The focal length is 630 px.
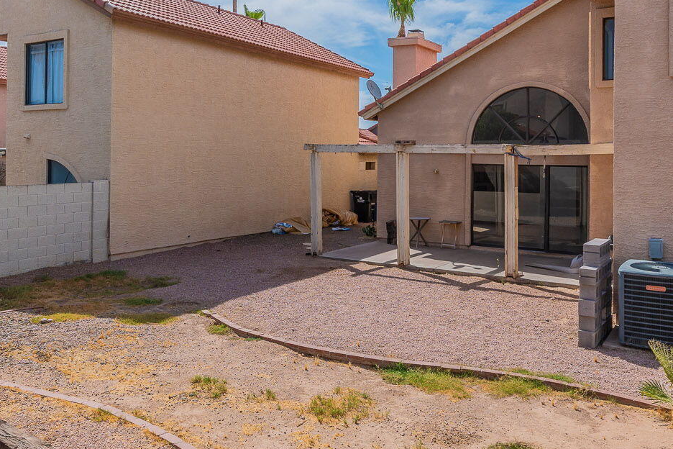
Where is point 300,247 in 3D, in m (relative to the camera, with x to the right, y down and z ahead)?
(-0.97, 0.55, 16.89)

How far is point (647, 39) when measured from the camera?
8.68 meters

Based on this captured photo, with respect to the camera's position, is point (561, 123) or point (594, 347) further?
point (561, 123)

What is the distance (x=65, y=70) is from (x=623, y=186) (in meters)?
12.6

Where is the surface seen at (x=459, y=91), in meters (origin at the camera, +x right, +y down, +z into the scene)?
(3.14, -3.48, 16.04)

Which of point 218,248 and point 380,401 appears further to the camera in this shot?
point 218,248

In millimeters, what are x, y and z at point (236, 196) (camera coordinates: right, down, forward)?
(-2971, -894, 18438)

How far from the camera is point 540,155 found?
538 inches

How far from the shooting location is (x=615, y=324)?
9458 millimetres

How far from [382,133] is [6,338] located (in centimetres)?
1130

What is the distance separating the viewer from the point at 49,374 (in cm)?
747

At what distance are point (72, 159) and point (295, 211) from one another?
7860 millimetres

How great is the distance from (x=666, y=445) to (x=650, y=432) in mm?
285

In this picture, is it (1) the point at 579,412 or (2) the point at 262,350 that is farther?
(2) the point at 262,350

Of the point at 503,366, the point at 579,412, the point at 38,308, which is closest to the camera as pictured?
the point at 579,412

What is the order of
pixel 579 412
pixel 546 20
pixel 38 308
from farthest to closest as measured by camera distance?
pixel 546 20, pixel 38 308, pixel 579 412

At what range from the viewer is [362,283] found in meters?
12.5

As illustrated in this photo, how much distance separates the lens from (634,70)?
8.82 m

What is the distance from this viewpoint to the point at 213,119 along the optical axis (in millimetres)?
17357

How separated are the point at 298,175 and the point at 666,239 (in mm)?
13637

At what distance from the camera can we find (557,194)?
15.1 metres

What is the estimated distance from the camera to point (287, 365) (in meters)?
8.04

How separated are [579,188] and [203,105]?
9.85 metres
